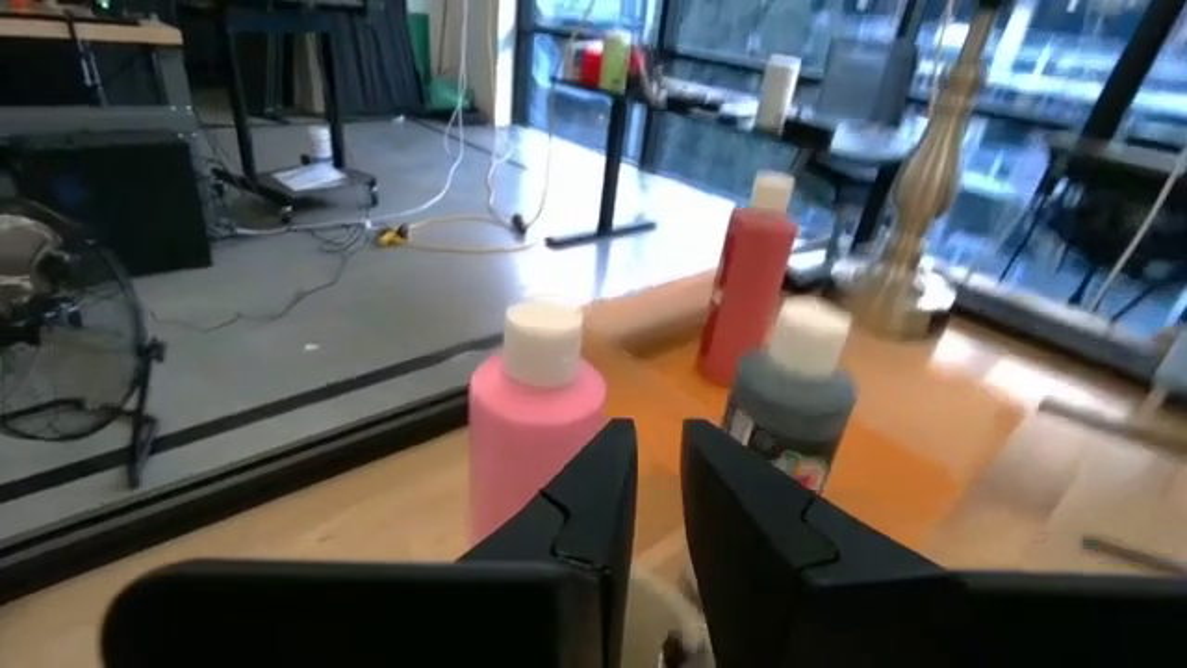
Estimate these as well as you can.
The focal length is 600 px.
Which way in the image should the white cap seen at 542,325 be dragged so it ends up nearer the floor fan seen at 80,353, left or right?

left

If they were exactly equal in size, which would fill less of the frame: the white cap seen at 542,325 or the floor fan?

the floor fan

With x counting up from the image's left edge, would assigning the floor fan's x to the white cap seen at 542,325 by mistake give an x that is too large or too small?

too small

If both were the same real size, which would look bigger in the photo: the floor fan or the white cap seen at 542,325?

the white cap

